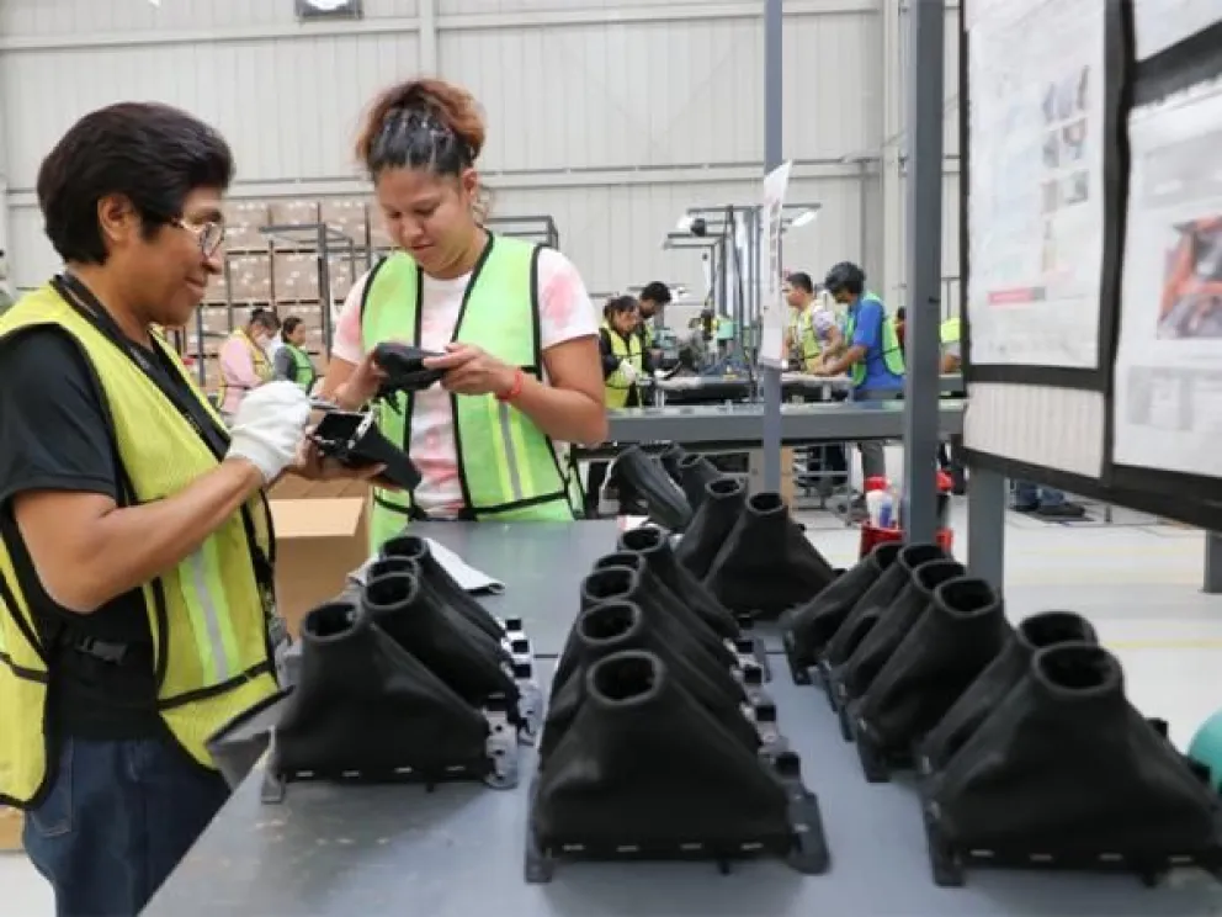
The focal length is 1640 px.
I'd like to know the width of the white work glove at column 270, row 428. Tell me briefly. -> Roughly 0.10 m.
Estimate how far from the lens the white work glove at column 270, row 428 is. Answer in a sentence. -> It's roughly 2.36 m from the lens.
